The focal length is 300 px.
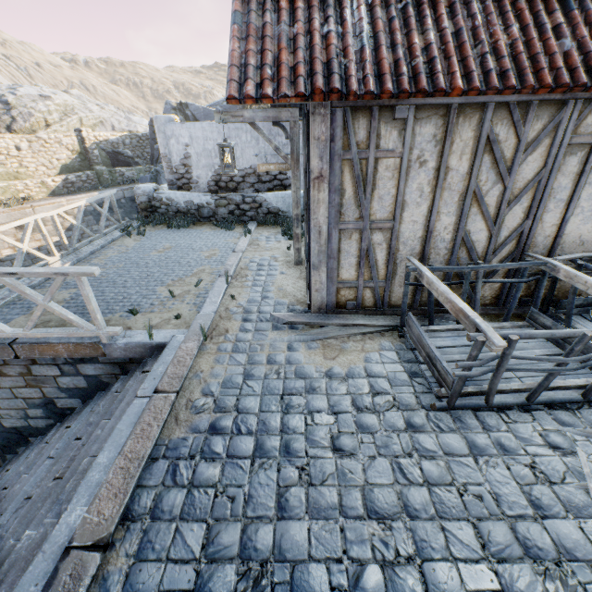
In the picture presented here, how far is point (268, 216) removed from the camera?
9.56 metres

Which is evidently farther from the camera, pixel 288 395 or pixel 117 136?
pixel 117 136

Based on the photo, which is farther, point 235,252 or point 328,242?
point 235,252

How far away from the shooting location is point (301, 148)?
9.08 meters

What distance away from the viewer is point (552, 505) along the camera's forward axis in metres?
2.31

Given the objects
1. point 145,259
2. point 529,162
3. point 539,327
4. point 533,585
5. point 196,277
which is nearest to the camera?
point 533,585

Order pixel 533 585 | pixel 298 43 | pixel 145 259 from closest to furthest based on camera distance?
pixel 533 585 < pixel 298 43 < pixel 145 259

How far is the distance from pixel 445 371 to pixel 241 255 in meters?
5.31

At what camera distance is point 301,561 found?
6.74 ft

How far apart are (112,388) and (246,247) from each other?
179 inches

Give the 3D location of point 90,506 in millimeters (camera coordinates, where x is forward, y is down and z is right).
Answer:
(2352, 1672, -1635)

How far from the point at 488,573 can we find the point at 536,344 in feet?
9.46

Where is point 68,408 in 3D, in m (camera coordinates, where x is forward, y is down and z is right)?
(5.15, 1.96, -3.95)

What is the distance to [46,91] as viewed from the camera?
24172mm

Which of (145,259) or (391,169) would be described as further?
(145,259)

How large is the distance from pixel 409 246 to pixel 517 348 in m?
1.88

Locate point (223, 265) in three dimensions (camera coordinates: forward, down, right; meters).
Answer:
(6.82, -0.71, -1.67)

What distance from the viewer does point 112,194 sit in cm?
920

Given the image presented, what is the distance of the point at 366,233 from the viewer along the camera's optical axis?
407cm

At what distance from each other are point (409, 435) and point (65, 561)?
2868 mm

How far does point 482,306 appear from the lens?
4633 mm

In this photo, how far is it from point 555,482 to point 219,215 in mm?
9937

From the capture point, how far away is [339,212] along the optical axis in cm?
397
